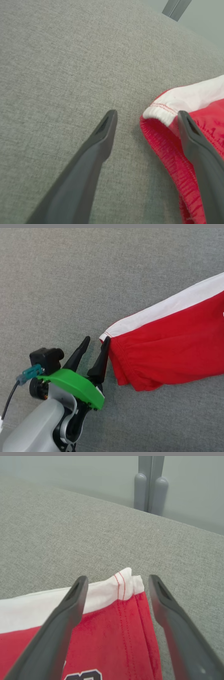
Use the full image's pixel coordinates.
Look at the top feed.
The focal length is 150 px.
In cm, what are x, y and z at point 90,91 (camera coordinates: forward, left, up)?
(14.2, 1.8, 1.8)

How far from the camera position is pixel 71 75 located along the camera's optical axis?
0.474 ft

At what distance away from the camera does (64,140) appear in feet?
0.394

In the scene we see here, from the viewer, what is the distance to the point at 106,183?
0.374ft

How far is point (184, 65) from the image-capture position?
0.658 feet

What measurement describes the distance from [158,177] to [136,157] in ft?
0.082

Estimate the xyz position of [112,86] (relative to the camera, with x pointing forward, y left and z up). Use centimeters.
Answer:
(15.1, -0.1, 2.5)

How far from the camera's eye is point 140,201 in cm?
11.4

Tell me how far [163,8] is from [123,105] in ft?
1.888

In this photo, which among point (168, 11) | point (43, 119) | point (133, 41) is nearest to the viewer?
point (43, 119)

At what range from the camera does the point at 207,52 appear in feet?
0.806

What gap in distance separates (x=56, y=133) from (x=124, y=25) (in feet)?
0.548

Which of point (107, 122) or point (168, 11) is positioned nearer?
point (107, 122)

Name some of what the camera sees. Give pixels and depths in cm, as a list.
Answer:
- waistband (161,149): 11.2 cm

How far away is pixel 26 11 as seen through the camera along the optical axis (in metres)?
0.168

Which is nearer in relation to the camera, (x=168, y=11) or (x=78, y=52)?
(x=78, y=52)

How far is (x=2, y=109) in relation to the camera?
0.120 meters

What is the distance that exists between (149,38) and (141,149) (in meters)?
0.161
